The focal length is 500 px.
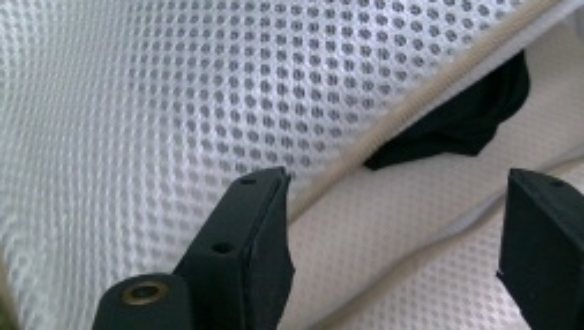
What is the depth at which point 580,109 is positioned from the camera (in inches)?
8.02

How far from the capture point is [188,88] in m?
0.154

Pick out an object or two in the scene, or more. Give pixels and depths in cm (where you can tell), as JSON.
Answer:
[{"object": "mesh", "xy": [395, 266]}, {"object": "dark garment", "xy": [460, 123], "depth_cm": 18.3}]

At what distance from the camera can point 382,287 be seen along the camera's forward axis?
6.75 inches

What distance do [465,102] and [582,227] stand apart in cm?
11.1

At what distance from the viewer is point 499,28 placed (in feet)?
0.425

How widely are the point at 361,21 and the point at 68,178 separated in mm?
101

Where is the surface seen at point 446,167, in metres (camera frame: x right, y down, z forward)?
(0.063, 0.001, 0.197)

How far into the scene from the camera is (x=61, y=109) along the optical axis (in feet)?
0.578

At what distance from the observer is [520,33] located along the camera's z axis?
0.431ft

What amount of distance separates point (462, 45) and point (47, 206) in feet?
0.438

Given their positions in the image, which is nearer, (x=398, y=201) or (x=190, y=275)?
(x=190, y=275)

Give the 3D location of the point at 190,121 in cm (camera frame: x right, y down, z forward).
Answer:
(-2.8, -1.2, 15.0)

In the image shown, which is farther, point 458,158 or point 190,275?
point 458,158

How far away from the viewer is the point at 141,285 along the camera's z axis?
0.240ft

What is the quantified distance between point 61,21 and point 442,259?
0.159m

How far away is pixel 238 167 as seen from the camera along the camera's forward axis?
13.6cm
